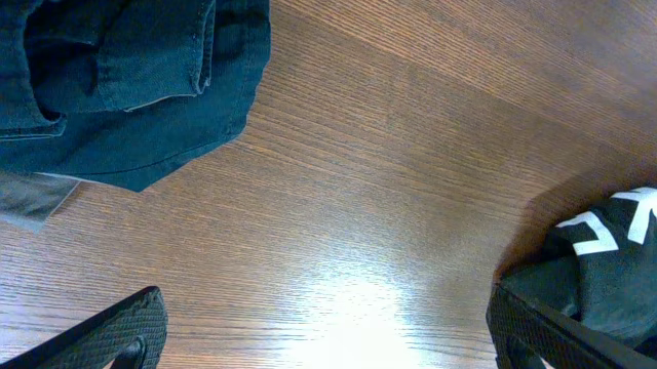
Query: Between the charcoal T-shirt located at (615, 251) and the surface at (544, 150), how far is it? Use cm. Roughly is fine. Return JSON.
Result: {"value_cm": 12}
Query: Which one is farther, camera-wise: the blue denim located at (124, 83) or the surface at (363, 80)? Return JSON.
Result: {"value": "surface at (363, 80)"}
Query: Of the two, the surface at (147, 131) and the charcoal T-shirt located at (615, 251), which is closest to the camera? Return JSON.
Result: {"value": "surface at (147, 131)"}
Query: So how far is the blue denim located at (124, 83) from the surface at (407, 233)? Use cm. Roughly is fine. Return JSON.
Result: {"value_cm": 25}
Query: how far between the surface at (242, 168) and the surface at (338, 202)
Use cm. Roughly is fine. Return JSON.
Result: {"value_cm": 8}
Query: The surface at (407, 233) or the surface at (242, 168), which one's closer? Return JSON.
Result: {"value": "surface at (242, 168)"}
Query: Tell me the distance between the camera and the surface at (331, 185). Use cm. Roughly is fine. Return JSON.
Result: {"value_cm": 27}
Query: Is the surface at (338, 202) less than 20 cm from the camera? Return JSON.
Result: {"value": false}
